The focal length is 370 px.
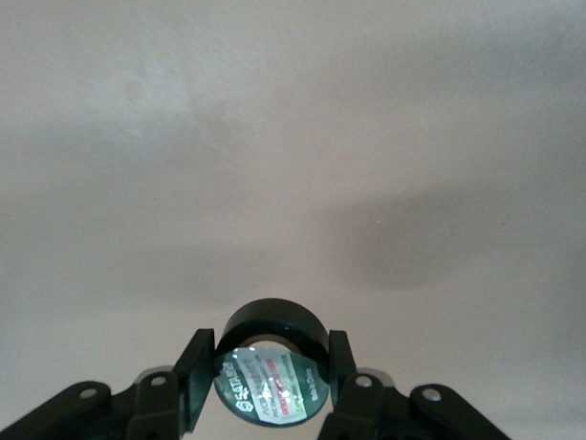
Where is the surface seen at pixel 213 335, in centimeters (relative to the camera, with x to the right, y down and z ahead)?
(-3.3, 4.8, 15.5)

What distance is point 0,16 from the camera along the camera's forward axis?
0.234 meters

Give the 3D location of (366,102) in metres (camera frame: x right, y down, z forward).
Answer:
(0.045, -0.071, 0.226)

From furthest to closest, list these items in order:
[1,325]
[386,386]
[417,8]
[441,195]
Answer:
[1,325] → [441,195] → [417,8] → [386,386]

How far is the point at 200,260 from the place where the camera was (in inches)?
10.97

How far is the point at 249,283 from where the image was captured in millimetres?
281

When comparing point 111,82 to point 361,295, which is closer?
point 111,82

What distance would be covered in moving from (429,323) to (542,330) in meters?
0.079

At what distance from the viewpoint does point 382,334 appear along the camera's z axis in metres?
0.282

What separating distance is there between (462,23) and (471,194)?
100 millimetres

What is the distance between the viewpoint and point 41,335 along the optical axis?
328 millimetres

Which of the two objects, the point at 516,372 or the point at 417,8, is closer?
the point at 417,8

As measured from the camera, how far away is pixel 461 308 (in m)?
0.266

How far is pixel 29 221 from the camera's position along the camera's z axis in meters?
0.286

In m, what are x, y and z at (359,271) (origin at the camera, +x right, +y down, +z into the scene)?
(0.048, 0.037, 0.266)

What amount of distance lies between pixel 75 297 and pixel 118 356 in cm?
6.5

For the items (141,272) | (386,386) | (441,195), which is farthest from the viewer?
(141,272)

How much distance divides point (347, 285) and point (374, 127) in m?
0.113

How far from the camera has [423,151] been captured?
23.2cm

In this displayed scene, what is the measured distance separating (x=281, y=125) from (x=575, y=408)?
12.29 inches

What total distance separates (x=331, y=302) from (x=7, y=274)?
0.271m

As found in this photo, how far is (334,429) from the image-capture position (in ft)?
0.281

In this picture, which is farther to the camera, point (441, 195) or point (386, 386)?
point (441, 195)
